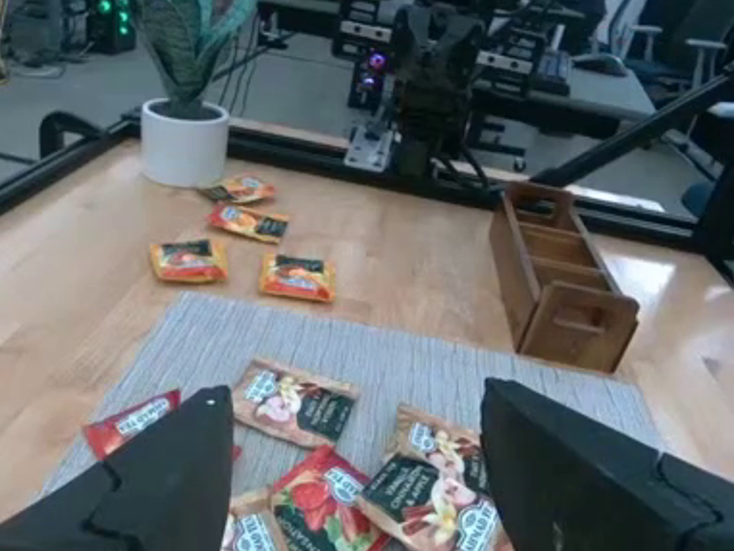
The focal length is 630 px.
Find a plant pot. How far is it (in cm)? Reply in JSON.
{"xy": [183, 141], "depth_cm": 65.7}
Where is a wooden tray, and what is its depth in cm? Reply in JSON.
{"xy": [569, 309], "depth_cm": 45.7}
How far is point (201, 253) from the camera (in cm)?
54.0
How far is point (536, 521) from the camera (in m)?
0.085
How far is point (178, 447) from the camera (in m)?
0.079
